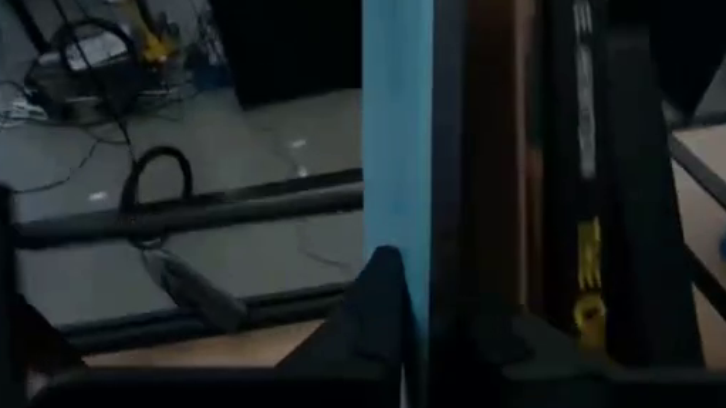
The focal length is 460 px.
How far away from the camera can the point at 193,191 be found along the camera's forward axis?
5.173 ft

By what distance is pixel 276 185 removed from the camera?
5.160ft

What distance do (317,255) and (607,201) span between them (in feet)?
4.127

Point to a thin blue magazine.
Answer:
[395, 98]

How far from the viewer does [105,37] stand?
191.1 cm

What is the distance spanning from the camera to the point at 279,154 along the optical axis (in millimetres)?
1703

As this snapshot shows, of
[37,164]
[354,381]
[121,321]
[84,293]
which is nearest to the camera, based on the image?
[354,381]

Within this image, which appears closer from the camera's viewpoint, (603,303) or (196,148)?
(603,303)

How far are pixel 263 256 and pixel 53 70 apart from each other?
1400 millimetres

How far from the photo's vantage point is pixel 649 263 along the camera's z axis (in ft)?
0.378

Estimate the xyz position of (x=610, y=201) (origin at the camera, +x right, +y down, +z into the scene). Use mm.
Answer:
(63, -1, 116)

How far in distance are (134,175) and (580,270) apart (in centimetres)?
126.1

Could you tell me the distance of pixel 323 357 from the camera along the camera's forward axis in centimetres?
6.0

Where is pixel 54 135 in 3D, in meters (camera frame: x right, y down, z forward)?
(-1.249, -0.277, 1.855)

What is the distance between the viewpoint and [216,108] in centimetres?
194.6

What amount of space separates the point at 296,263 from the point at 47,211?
0.894 m

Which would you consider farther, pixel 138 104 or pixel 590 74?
pixel 138 104

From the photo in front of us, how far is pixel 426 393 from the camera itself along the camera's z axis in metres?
0.073
